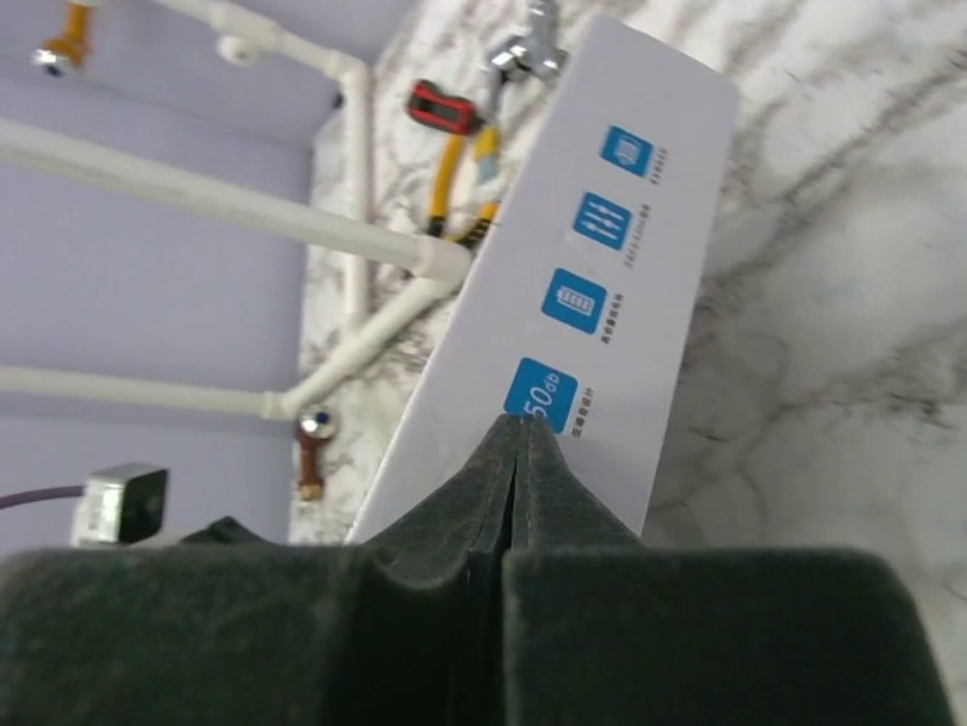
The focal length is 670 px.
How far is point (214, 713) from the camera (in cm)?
2.9
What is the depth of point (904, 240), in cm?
28.1
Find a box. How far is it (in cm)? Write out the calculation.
Position in the image: (568, 327)
Edge pixels: (471, 275), (676, 370)
Size in pixels = √((676 - 471)² + (370 - 275)²) = 226 px
Real size ≈ 5.8 cm
Depth = focal length · real size / size in pixels = 670 · 5.8 / 226 = 17.2 cm
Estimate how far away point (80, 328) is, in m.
0.769
